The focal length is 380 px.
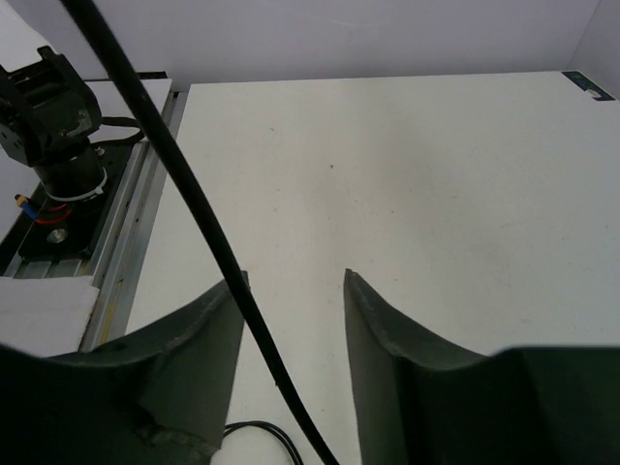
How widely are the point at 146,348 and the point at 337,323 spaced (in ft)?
0.88

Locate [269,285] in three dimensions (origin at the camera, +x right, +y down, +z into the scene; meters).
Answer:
(-0.038, 0.044, 0.359)

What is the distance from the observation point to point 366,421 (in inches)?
3.90

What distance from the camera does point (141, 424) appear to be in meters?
0.06

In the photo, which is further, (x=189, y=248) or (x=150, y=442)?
(x=189, y=248)

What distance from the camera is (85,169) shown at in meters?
0.41

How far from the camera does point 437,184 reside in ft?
1.52

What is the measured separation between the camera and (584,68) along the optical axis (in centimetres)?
67.0

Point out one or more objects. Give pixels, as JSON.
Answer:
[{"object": "cable", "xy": [193, 184]}]

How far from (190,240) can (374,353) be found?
0.34 meters

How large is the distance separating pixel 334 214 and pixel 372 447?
0.34 metres

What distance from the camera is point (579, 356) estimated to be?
1.34 inches

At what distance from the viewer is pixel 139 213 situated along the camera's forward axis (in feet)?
1.45

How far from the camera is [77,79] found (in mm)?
356

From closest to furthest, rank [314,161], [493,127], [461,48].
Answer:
[314,161] → [493,127] → [461,48]

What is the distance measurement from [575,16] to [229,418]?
31.99 inches

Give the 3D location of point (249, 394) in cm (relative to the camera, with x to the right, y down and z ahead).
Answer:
(-4.7, 12.0, 28.9)

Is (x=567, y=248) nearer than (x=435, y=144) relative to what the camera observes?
Yes
